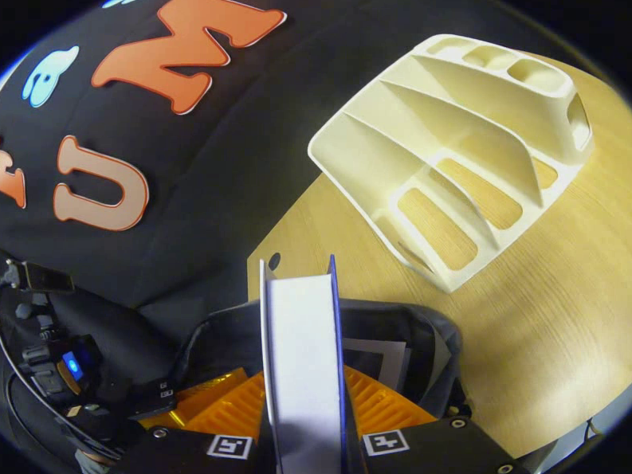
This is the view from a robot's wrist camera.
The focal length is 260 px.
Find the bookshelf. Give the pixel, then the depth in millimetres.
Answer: (463, 137), 342 mm
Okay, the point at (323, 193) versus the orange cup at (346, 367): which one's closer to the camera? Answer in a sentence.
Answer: There isn't an orange cup in this view.
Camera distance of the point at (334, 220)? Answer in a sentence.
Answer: The estimated depth of the point at (334, 220) from the camera is 539 mm.
